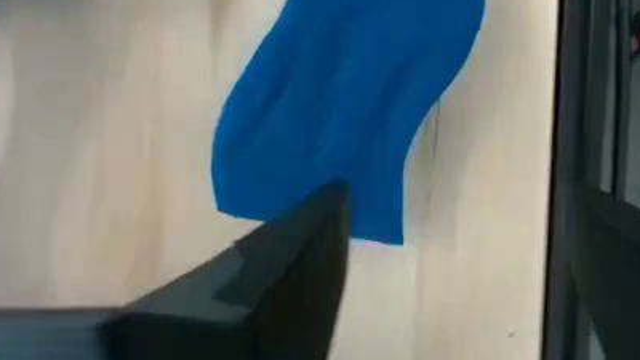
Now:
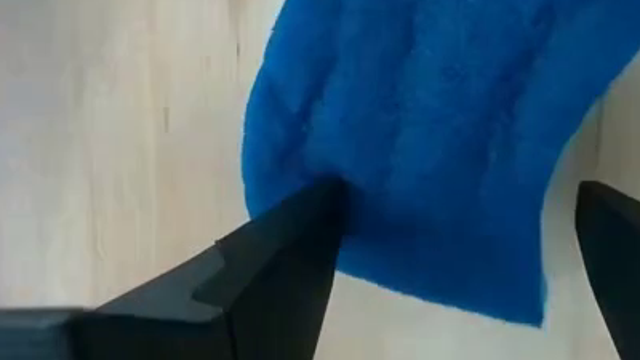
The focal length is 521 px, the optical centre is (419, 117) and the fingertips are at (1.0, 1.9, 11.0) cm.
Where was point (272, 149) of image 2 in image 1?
[237, 135]
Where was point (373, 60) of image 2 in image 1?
[303, 84]
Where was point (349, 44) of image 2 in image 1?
[290, 74]
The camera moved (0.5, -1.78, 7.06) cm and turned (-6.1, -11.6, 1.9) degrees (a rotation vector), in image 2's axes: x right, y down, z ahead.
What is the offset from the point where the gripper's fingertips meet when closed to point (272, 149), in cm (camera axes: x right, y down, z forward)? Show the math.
Match in image 1: (237, 135)
Lens distortion: small
Corrected for the turn = (237, 135) rotated by (6.1, 11.6, -1.9) degrees = (349, 84)
Disparity in x = 349 - 272 = 77 px
Pixels from centre = 349 - 419 = -70 px
Depth = (focal length * move right - pixels from centre * move ahead) / disparity = (521 * 0.5 - (-70) * 7.06) / 77 = (260.5 - (-494.2)) / 77 = 754.7 / 77 = 9.8 cm
Right of the camera = (x - centre x) * depth / focal length = (272 - 419) * 9.8 / 521 = -2.8 cm
Down from the camera = (y - centre y) * depth / focal length = (149 - 117) * 9.8 / 521 = 0.6 cm
Offset = (right, down, depth) - fingertips = (-2.8, 0.6, 9.8) - (1.0, 1.9, 11.0) = (-3.8, -1.3, -1.2) cm
Is that point where the fingertips would close? maybe
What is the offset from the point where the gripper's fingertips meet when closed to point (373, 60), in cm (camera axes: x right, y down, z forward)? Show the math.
Match in image 1: (303, 84)
Lens distortion: small
Corrected for the turn = (303, 84) rotated by (6.1, 11.6, -1.9) degrees = (408, 31)
Disparity in x = 408 - 373 = 35 px
Pixels from centre = 408 - 419 = -11 px
Depth = (focal length * move right - pixels from centre * move ahead) / disparity = (521 * 0.5 - (-11) * 7.06) / 35 = (260.5 - (-77.66)) / 35 = 338.16 / 35 = 9.7 cm
Right of the camera = (x - centre x) * depth / focal length = (373 - 419) * 9.7 / 521 = -0.9 cm
Down from the camera = (y - centre y) * depth / focal length = (60 - 117) * 9.7 / 521 = -1.1 cm
Offset = (right, down, depth) - fingertips = (-0.9, -1.1, 9.7) - (1.0, 1.9, 11.0) = (-1.9, -3.0, -1.3) cm
Is that point where the fingertips would close? no
